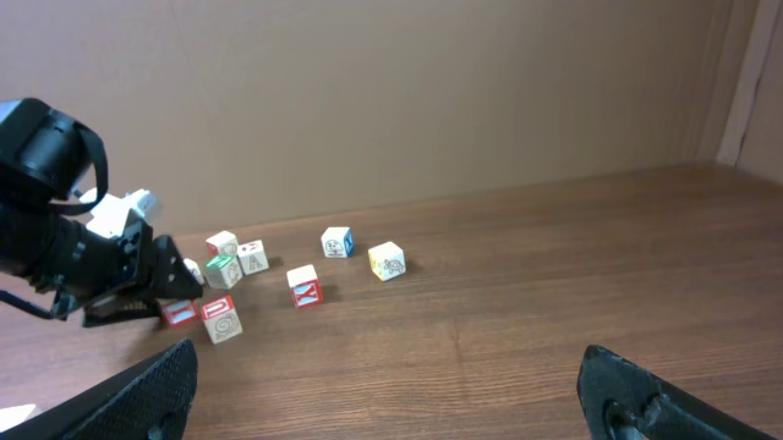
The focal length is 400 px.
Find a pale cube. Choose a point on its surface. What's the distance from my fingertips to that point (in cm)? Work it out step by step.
Where the fingertips would meet: at (386, 364), depth ≈ 9.5 cm
Pale cube: at (251, 254), depth ≈ 49.6 cm
Ahead = object depth − fingertip depth = 49.6 − 9.5 = 40.1 cm
Right of the fingertips ≈ -17.0 cm
Down from the fingertips ≈ 1.0 cm
Straight-line distance = √(ahead² + right² + down²) = √(40.1² + (-17.0)² + 1.0²) = 43.6 cm
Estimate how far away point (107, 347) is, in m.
0.41
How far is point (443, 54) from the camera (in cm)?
54.7
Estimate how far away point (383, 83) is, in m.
0.56
